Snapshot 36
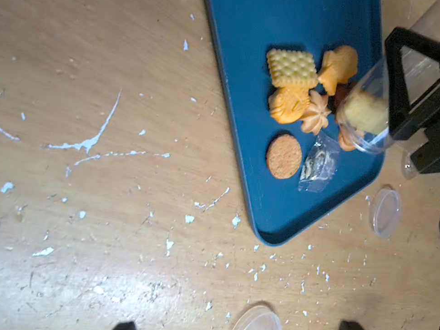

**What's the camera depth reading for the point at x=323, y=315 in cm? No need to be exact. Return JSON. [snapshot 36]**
{"estimate_cm": 40}

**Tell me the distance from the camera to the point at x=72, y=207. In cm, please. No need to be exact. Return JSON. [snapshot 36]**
{"estimate_cm": 21}

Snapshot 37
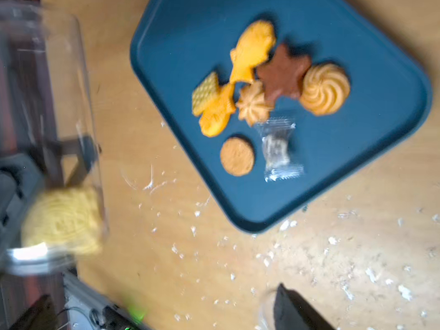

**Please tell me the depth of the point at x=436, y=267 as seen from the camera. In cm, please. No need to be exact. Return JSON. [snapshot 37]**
{"estimate_cm": 26}

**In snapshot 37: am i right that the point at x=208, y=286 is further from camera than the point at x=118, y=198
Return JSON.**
{"estimate": false}

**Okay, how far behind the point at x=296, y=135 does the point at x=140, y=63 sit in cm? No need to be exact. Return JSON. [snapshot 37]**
{"estimate_cm": 10}

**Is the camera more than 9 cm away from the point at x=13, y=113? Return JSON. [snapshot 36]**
{"estimate": true}

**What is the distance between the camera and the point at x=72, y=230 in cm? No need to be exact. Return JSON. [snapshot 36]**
{"estimate_cm": 21}

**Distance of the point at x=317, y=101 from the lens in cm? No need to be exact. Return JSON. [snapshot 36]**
{"estimate_cm": 31}

